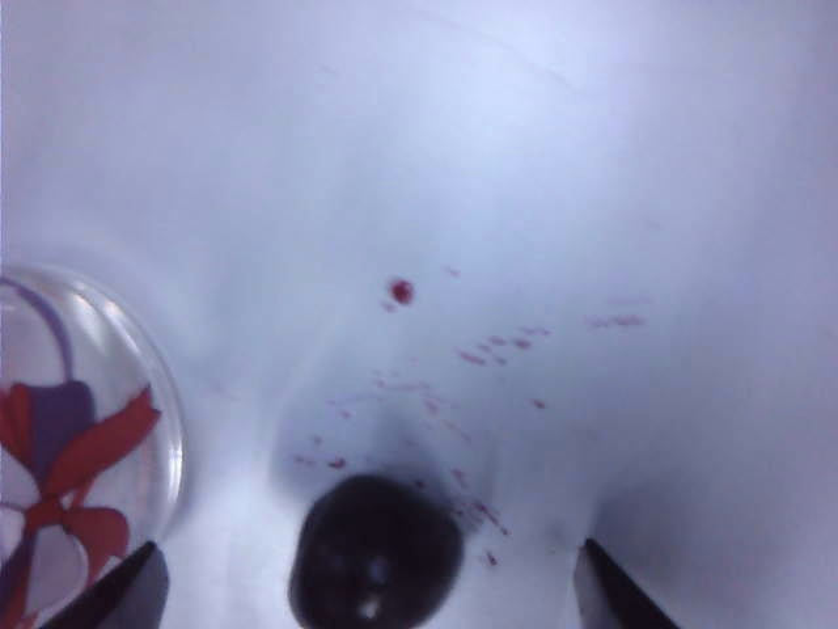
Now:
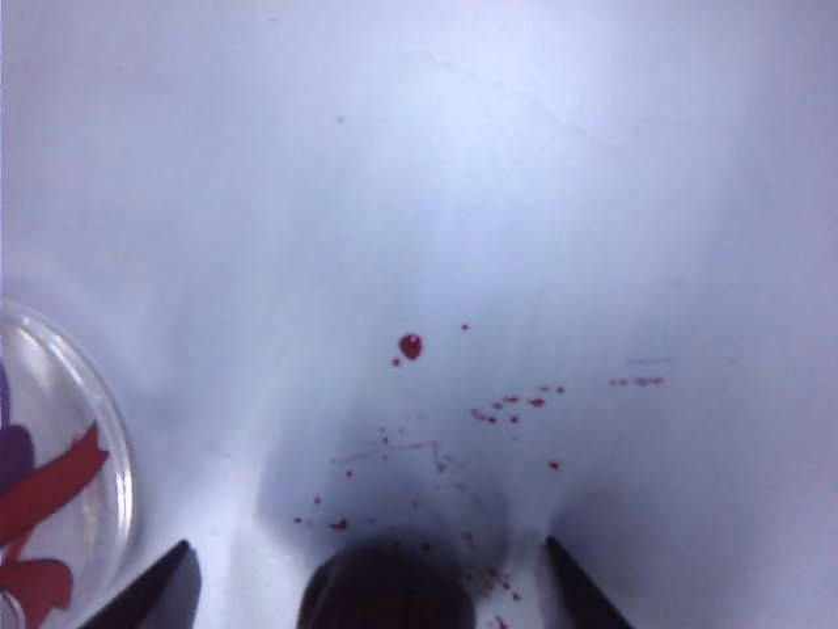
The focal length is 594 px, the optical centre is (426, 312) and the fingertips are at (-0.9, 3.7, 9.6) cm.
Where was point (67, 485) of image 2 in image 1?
[124, 440]
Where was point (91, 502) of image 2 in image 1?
[144, 459]
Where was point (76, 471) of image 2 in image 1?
[132, 426]
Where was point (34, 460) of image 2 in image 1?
[95, 414]
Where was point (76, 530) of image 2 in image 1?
[132, 482]
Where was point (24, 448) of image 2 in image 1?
[85, 403]
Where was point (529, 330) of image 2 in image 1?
[515, 276]
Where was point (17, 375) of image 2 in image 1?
[76, 335]
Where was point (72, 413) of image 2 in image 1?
[128, 373]
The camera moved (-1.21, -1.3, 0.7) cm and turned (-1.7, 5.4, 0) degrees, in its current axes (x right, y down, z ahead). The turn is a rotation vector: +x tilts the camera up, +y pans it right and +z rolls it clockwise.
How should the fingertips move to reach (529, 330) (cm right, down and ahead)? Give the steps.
Same point in image 1: (515, 276)
Lens distortion: small
With the camera's turn undone = (515, 276) rotated by (1.7, -5.4, 0) degrees = (459, 259)
Disparity in y = 259 - 330 = -71 px
Pixels from centre = 259 - 312 = -53 px
Depth = (focal length * move down - pixels from centre * move ahead) / disparity = (594 * (-1.3) - (-53) * 0.7) / (-71) = (-772.2 - (-37.1)) / (-71) = -735.1 / (-71) = 10.4 cm
Right of the camera = (x - centre x) * depth / focal length = (529 - 426) * 10.4 / 594 = 1.8 cm
Down from the camera = (y - centre y) * depth / focal length = (330 - 312) * 10.4 / 594 = 0.3 cm
Offset = (right, down, depth) - fingertips = (1.8, 0.3, 10.4) - (-0.9, 3.7, 9.6) = (2.7, -3.4, 0.8) cm
Between the fingers? no
